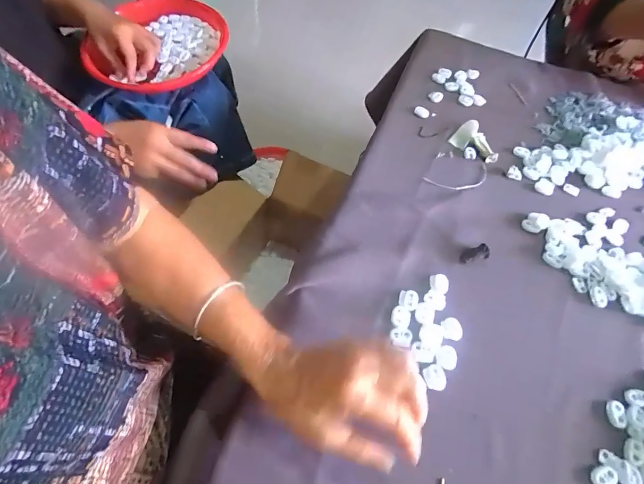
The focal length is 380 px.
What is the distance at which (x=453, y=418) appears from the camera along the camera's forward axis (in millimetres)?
337

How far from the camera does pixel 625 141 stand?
524 millimetres

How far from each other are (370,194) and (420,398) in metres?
0.259

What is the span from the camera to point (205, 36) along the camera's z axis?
2.320 feet

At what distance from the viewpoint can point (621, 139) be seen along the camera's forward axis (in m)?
0.528

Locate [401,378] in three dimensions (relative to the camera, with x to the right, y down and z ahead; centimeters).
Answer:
(6.0, 10.3, 28.6)

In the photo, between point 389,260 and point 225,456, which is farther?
point 389,260

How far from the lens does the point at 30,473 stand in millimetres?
208

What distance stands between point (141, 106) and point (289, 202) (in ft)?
1.119

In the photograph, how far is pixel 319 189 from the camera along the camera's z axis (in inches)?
31.74

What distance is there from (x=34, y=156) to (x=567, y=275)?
49.1 cm

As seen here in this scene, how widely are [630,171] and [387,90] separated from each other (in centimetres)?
45.3

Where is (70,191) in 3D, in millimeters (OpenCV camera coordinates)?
(-160, -32, 240)

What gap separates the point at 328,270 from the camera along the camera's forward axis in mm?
405

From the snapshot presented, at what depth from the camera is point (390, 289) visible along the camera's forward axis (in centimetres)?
39.9

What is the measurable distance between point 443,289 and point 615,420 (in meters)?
0.185

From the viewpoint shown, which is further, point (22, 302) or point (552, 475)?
point (552, 475)

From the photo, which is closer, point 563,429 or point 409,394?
point 409,394

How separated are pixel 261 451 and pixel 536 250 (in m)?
0.366

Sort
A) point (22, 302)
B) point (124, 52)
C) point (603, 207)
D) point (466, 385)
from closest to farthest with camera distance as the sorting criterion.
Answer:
point (22, 302) < point (466, 385) < point (603, 207) < point (124, 52)

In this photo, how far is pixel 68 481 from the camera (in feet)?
0.797

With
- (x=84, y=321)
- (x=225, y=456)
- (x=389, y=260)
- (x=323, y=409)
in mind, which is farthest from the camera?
(x=389, y=260)

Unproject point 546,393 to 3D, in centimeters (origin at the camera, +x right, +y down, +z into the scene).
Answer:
(21.1, 14.2, 35.5)
